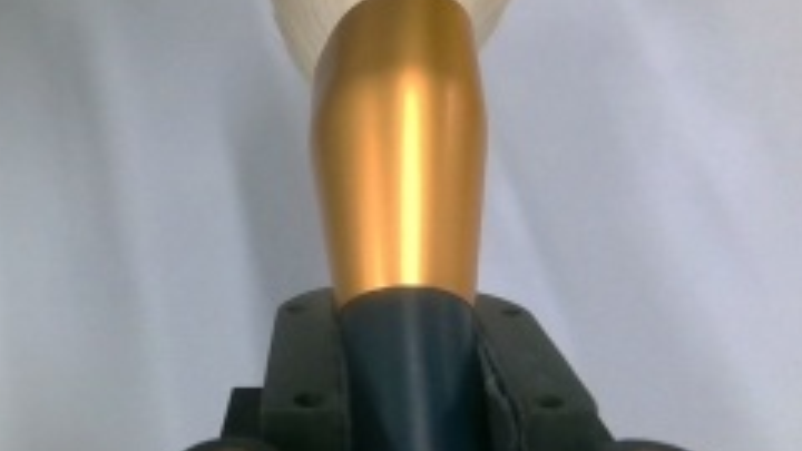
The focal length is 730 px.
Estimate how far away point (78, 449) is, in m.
0.185
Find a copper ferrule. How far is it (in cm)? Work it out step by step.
Position in the image: (399, 115)
Opposite edges: (312, 146), (485, 142)
Span in pixels = √((485 − 312)² + (146 − 142)²) = 173 px
Actual span ≈ 2.2 cm
Depth = focal length × actual span / span in pixels = 730 × 2.2 / 173 = 9.3 cm
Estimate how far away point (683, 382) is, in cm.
17.6
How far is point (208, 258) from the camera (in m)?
0.202
